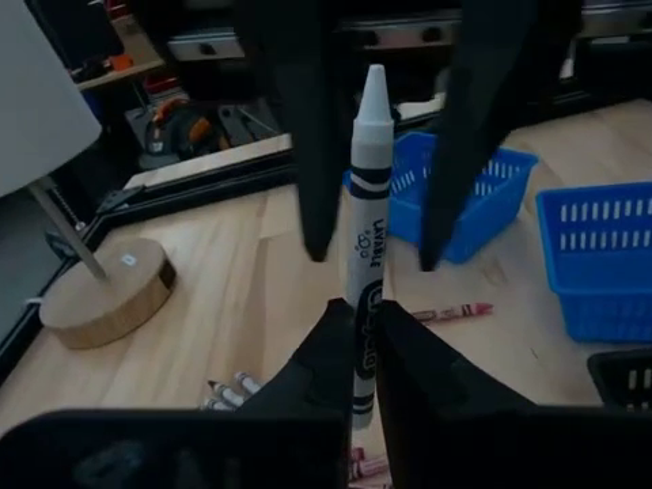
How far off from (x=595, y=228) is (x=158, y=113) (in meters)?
2.09

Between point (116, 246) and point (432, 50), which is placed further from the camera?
point (116, 246)

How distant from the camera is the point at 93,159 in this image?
247.5 centimetres

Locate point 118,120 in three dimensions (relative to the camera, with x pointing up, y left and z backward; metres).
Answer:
(0.796, 1.327, -2.804)

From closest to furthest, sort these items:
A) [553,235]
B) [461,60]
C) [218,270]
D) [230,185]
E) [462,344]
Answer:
[461,60] < [462,344] < [553,235] < [218,270] < [230,185]

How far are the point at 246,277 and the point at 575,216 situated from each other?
302mm

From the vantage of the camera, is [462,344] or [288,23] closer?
[288,23]

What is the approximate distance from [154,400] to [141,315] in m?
0.11

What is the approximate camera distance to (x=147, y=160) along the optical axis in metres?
2.12

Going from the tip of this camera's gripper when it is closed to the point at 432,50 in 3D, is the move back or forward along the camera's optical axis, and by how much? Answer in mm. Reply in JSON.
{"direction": "forward", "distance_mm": 38}

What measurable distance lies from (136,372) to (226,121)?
2.02 meters

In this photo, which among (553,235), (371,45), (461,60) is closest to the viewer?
(461,60)

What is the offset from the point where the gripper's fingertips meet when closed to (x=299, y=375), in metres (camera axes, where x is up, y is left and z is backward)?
(0.000, 0.014, 0.042)

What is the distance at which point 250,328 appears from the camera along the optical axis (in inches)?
15.42

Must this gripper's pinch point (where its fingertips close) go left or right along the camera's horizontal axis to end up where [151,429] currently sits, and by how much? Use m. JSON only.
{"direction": "left", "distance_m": 0.023}

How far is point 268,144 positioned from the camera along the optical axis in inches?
28.27

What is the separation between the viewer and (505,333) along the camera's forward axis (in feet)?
1.03

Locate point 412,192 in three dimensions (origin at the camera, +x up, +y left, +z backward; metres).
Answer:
(0.058, -0.096, -0.495)

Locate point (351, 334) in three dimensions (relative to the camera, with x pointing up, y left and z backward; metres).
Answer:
(-0.017, -0.005, -0.085)

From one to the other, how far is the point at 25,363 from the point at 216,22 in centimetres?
43.8

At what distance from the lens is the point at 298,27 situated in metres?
0.13

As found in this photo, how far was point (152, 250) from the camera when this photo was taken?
48.5 cm

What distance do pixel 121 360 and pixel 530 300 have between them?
0.36 m

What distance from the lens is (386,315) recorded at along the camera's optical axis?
9.6cm

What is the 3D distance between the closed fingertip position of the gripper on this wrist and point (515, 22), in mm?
85

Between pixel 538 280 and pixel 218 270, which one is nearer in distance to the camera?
pixel 538 280

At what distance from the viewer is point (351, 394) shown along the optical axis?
0.07 m
